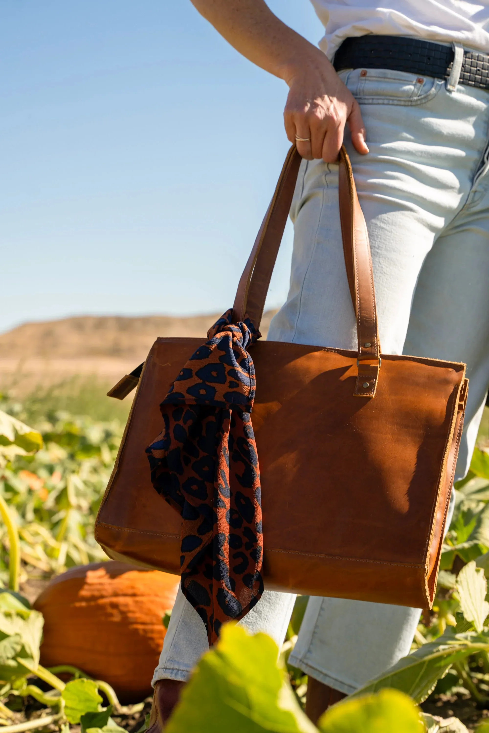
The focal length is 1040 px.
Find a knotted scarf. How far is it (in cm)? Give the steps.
Location: (214, 473)
Edge pixels: (214, 324), (214, 641)
Span in pixels = 641 − 324 = 317 px
Real span ≈ 35.2 cm
Depth = focal length × real span ÷ span in pixels = 1040 × 35.2 ÷ 317 = 115.5 cm
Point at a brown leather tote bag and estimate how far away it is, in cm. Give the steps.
Location: (315, 444)
Edge pixels: (293, 147), (326, 594)
Span in pixels = √((326 − 293)² + (594 − 147)²) = 448 px
Real span ≈ 50.9 cm
Depth = focal length × real span ÷ span in pixels = 1040 × 50.9 ÷ 448 = 118.2 cm
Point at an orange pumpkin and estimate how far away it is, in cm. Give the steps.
Location: (107, 624)
Edge pixels: (44, 590), (160, 652)
Span in pixels = √((160 − 44)² + (652 − 590)²) = 132 px
Real span ≈ 22.4 cm
Depth = focal length × real span ÷ span in pixels = 1040 × 22.4 ÷ 132 = 176.5 cm
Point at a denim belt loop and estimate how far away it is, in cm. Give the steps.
Location: (455, 67)
Edge pixels: (451, 91), (459, 43)
Span in pixels = √((459 − 451)² + (91 − 43)²) = 49 px
Real span ≈ 6.1 cm
Depth = focal length × real span ÷ span in pixels = 1040 × 6.1 ÷ 49 = 129.5 cm
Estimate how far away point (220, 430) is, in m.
1.159
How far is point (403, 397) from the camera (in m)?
1.184
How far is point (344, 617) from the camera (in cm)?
148.3
